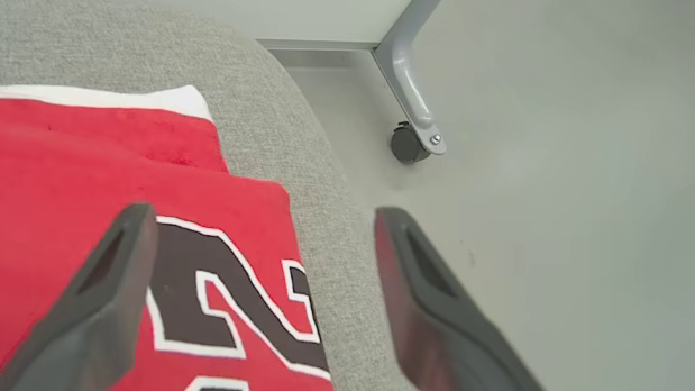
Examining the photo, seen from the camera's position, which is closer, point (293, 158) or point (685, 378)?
point (293, 158)

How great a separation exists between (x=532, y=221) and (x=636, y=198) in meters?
0.308

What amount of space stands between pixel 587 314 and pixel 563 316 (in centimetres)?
6.2

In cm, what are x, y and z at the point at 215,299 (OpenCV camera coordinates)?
(-3.5, 2.8, 14.7)

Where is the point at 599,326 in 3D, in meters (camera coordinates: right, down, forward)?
(0.408, 0.215, 1.008)

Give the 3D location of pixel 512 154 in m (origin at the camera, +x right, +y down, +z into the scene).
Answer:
(0.306, -0.078, 1.120)

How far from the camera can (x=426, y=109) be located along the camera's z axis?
870mm

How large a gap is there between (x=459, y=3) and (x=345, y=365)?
124.8 centimetres

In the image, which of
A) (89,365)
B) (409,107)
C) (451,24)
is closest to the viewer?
(89,365)

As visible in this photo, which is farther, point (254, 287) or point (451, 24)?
point (451, 24)

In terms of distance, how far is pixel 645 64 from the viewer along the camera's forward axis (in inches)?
61.77

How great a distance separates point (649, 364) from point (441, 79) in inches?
23.86

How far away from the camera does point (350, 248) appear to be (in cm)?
26.1

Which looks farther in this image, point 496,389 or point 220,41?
point 220,41

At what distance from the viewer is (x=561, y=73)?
1.376 m

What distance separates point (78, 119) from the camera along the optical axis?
175mm

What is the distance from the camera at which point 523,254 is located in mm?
997

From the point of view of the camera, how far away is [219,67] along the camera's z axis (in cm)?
26.9

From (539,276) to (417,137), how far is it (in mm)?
321

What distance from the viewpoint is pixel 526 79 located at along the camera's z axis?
4.222ft

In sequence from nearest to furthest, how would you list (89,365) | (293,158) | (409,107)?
1. (89,365)
2. (293,158)
3. (409,107)

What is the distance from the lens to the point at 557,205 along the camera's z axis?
1108 millimetres
